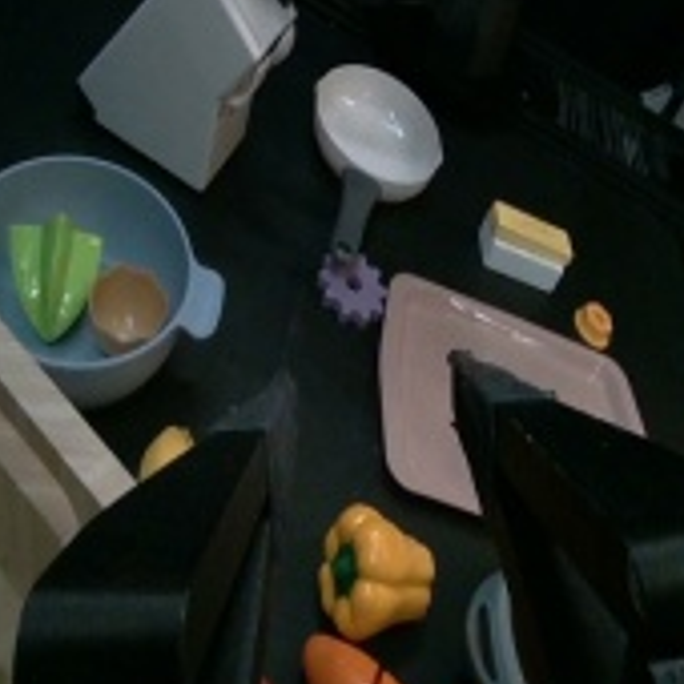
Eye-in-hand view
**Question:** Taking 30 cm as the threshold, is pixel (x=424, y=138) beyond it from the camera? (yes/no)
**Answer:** Yes

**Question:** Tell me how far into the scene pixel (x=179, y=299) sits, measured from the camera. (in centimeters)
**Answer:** 35

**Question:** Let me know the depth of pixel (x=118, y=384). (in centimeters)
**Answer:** 33

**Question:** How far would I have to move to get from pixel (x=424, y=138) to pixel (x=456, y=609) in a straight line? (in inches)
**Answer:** 13

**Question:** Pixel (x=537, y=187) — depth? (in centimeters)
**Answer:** 62

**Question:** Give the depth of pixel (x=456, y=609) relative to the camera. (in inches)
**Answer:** 14

